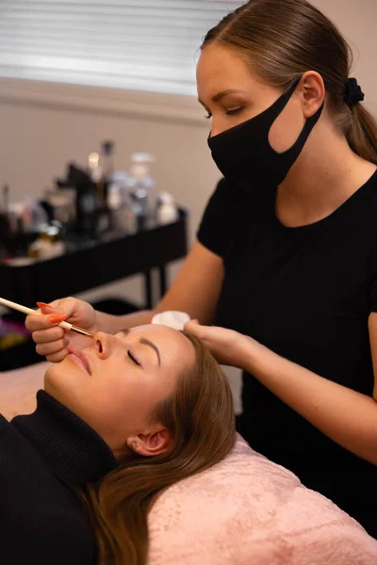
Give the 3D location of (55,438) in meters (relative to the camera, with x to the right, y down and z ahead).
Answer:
(-0.21, 0.24, 1.05)

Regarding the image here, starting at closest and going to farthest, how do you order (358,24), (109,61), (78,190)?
(358,24) < (78,190) < (109,61)

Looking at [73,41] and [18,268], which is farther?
[73,41]

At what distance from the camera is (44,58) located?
2.78 m

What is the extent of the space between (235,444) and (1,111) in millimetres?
2283

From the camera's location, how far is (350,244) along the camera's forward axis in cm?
119

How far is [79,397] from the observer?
1.08 m

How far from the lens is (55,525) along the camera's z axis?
91 cm

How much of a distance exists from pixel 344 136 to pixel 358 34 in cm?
65

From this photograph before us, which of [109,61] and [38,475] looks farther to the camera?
[109,61]

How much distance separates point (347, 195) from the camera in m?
1.22

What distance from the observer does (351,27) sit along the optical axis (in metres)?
1.76

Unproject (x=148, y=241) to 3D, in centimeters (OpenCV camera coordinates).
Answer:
(-13, -13, 220)

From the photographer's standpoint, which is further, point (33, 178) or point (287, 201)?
point (33, 178)

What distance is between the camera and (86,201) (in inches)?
81.4

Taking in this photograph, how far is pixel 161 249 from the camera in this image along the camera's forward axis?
88.5 inches

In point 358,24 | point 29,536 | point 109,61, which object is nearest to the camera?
point 29,536

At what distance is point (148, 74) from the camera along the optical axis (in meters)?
2.48

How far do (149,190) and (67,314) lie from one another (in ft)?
4.00

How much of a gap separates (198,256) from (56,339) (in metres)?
0.42

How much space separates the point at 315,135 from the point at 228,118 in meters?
0.15

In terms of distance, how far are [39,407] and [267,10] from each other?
0.77 m

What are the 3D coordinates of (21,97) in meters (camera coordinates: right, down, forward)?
(-0.71, -0.79, 2.88)
